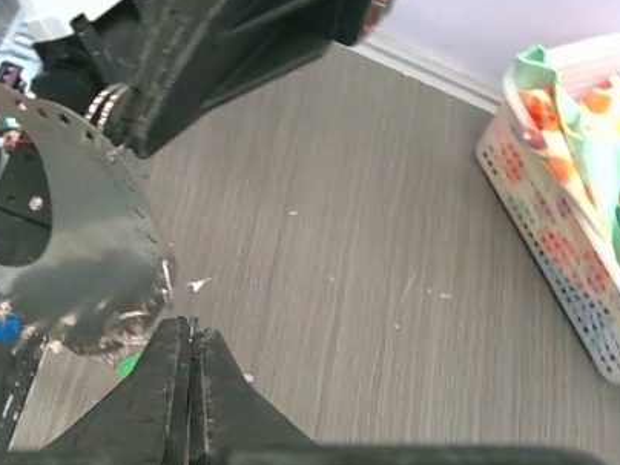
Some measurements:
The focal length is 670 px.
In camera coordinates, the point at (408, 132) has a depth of 72.3 cm.
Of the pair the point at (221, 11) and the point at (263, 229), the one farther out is the point at (263, 229).
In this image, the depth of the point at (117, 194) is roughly 18.6 cm.
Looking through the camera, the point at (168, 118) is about 18.4 cm away.
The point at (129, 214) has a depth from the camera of 18.9 cm.
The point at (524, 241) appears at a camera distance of 72.8 cm.
